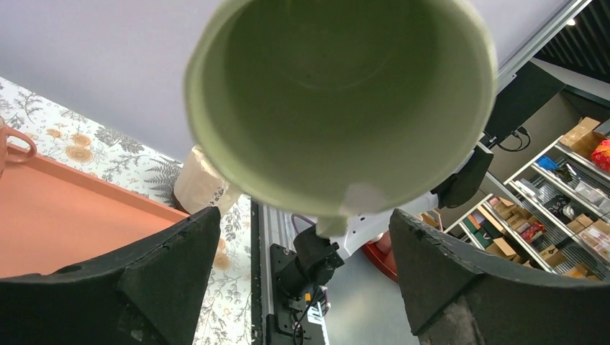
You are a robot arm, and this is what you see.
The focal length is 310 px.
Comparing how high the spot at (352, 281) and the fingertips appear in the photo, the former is lower.
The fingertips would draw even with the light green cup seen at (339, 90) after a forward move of 6 centimetres.
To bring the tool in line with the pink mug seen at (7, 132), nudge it left.
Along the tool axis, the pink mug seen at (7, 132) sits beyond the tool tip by 19 centimetres.
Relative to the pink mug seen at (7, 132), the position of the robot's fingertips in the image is lower.
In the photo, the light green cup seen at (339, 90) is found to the right of the gripper.
